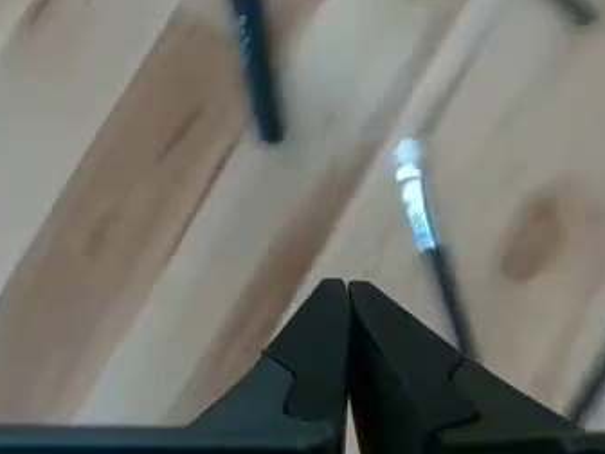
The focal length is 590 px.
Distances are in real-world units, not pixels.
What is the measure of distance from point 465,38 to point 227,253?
0.115m

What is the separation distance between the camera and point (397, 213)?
0.206 metres

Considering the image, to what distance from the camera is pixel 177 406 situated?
201mm

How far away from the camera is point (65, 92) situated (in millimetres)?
199

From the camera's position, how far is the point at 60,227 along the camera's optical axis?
0.199 meters

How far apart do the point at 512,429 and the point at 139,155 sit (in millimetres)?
168

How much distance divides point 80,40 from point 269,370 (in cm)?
17.0

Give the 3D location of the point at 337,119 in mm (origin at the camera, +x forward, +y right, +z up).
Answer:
(205, 12, 38)

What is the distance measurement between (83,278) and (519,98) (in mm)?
167

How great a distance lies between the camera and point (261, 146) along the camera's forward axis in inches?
8.01

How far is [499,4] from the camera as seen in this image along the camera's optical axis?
210mm

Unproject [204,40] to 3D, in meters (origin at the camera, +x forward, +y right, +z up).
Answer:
(0.202, -0.034, 0.065)

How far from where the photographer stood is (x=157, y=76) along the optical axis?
20.1 centimetres

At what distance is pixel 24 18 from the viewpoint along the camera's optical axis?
0.651 ft

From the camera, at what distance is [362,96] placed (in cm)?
20.6

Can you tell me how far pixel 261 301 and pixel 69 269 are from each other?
0.067 metres

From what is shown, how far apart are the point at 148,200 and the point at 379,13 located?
105 millimetres

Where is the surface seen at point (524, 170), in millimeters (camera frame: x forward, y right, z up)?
(210, 80, 21)
